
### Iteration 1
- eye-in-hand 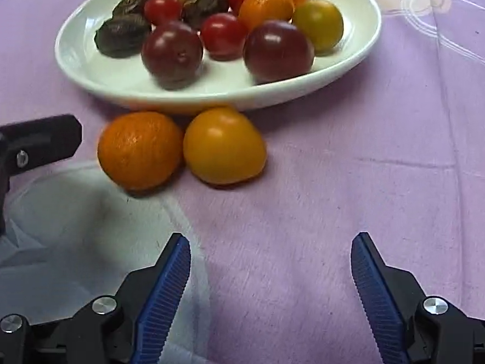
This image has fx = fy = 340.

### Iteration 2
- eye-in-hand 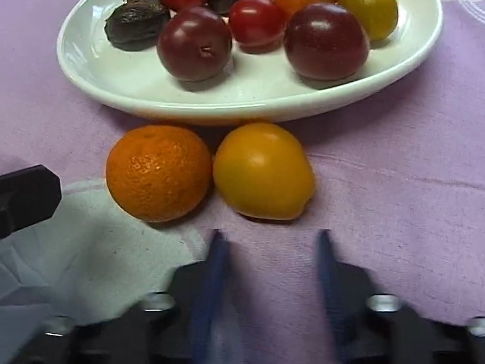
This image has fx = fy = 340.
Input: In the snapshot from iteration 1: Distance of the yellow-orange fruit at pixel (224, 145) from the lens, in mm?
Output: around 156 millimetres
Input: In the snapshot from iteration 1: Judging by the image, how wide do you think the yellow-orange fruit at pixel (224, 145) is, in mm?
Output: around 39 millimetres
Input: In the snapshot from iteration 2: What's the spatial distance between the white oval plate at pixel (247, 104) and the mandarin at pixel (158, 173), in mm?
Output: around 42 millimetres
